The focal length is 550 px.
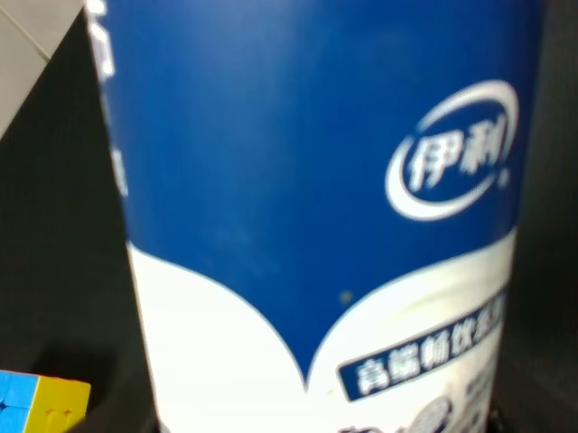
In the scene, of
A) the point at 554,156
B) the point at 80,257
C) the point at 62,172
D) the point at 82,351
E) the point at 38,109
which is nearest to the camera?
the point at 554,156

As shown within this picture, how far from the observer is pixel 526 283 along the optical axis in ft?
1.09

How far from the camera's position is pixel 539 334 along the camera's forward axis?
0.32 metres

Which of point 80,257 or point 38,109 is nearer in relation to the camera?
point 80,257

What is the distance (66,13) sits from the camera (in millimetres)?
538

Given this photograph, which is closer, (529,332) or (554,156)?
(529,332)

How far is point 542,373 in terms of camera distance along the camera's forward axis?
12.18 inches

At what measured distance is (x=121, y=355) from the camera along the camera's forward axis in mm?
378

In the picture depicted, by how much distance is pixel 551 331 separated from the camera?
317mm

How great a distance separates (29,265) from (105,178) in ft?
0.29

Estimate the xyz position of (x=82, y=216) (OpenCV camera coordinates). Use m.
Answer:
(-0.161, 0.002, 0.436)

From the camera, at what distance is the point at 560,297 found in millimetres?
323

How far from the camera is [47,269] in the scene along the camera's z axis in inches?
16.66

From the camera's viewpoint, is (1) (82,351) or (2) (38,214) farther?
(2) (38,214)

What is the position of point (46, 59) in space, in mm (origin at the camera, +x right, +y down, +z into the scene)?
(-229, -146, 527)

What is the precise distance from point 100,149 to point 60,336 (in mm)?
155

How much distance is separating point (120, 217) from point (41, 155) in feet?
0.35

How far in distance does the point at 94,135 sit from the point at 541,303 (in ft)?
1.19

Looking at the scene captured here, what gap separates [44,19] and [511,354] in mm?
507

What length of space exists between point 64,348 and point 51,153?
17.3 cm

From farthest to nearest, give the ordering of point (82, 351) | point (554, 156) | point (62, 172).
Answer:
point (62, 172), point (82, 351), point (554, 156)

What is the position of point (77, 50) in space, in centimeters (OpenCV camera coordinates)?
(-19.6, -15.2, 51.7)

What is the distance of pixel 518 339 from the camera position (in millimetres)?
320
